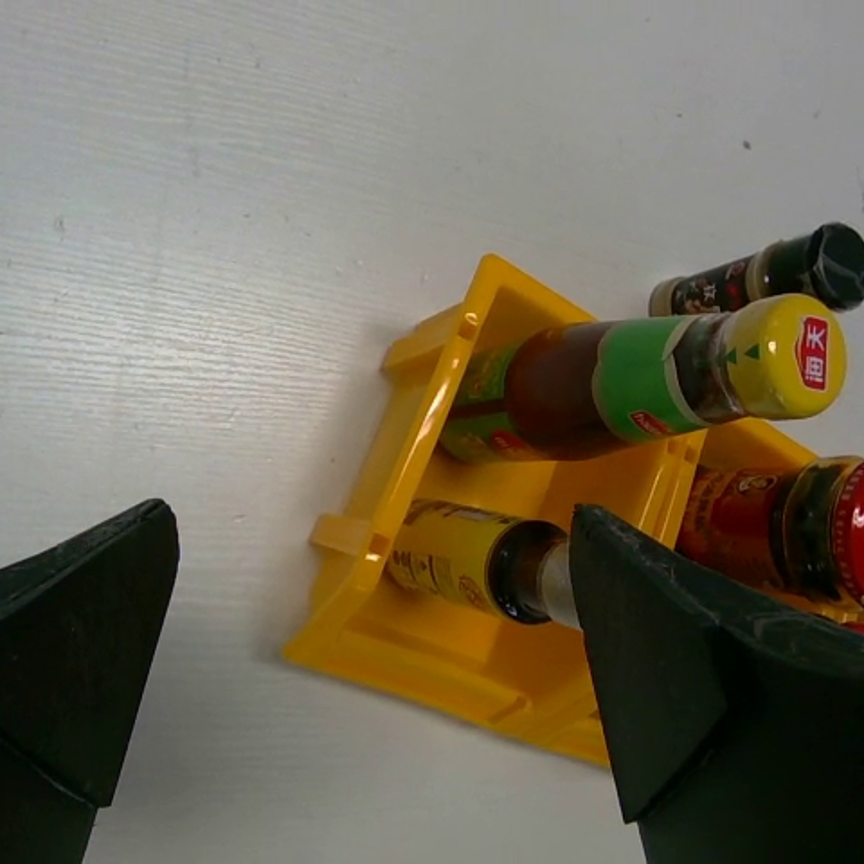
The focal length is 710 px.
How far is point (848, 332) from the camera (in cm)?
47.3
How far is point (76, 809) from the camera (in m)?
0.10
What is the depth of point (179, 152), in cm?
31.3
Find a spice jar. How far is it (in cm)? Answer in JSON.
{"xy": [854, 531], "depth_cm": 26.7}
